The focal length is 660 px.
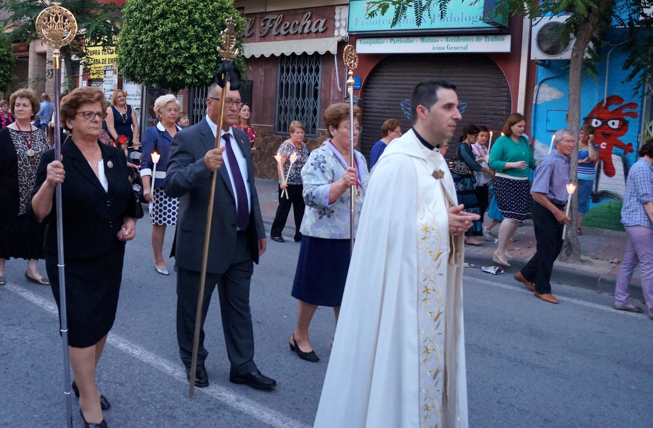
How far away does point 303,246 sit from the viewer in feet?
15.5

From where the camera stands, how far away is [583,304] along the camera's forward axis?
272 inches

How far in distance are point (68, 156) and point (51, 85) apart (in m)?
23.8

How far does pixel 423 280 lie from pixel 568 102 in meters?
7.02

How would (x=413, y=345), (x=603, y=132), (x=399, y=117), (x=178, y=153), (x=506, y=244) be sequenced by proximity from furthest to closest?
(x=399, y=117)
(x=603, y=132)
(x=506, y=244)
(x=178, y=153)
(x=413, y=345)

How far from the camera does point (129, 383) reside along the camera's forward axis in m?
4.34

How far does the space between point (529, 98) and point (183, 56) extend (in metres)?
6.66

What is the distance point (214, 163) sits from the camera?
3654 mm

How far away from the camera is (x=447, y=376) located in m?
3.04

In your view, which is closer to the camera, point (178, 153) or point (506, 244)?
point (178, 153)

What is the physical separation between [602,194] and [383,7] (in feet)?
17.9

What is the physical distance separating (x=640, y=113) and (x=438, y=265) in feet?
30.8

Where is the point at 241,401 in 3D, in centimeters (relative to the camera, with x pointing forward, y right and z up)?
(411, -53, -116)

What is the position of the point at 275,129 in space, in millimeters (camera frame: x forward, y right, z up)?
(16438, -1265, 2081)

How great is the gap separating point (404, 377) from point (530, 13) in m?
6.91

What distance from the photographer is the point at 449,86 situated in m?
3.09

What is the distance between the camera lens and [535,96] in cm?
1191

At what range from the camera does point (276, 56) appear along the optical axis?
1605cm

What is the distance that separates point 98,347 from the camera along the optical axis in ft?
12.3

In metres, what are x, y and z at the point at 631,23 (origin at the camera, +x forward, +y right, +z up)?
(9.42, 4.32, 2.70)

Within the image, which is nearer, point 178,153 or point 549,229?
point 178,153

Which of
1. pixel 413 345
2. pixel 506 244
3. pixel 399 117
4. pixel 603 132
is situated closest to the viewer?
pixel 413 345

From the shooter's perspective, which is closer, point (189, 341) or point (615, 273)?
point (189, 341)
